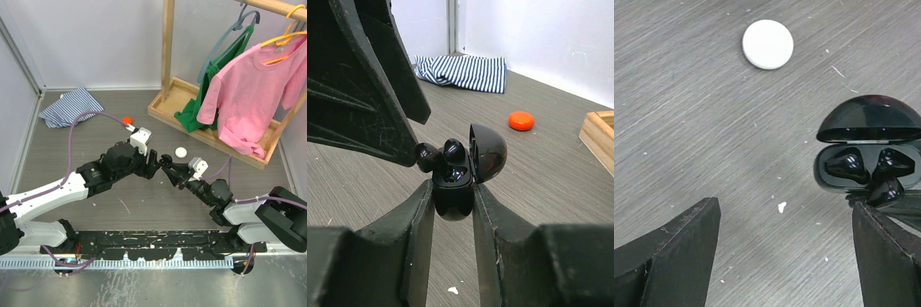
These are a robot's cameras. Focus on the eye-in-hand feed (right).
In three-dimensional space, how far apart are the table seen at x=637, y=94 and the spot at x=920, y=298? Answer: 31.0 cm
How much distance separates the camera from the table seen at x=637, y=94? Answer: 33.0 cm
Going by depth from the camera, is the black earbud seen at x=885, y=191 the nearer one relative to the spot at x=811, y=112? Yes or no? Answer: yes
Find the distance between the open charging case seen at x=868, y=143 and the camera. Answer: 14.9 cm
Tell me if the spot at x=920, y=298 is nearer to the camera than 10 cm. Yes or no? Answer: yes
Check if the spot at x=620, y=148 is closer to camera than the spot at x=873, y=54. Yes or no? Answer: yes
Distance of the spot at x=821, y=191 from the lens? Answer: 33.1 cm
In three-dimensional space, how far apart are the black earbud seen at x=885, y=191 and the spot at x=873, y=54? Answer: 26.7 cm
